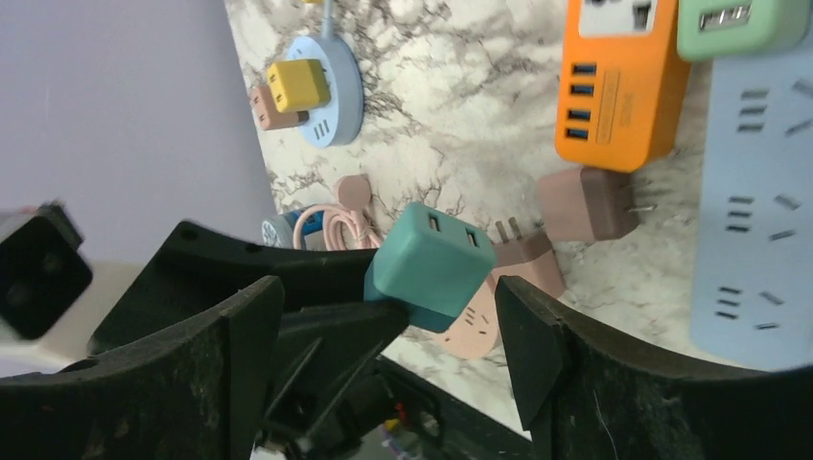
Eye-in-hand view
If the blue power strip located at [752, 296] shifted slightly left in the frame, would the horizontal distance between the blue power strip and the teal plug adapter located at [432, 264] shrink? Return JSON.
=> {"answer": "yes"}
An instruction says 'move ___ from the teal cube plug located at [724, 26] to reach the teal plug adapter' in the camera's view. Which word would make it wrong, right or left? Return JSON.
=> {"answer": "right"}
